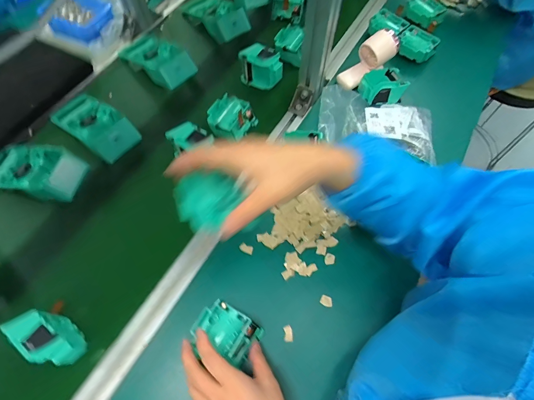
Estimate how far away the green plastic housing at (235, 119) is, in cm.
59.8
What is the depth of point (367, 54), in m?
0.600
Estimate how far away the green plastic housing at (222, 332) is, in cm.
42.5
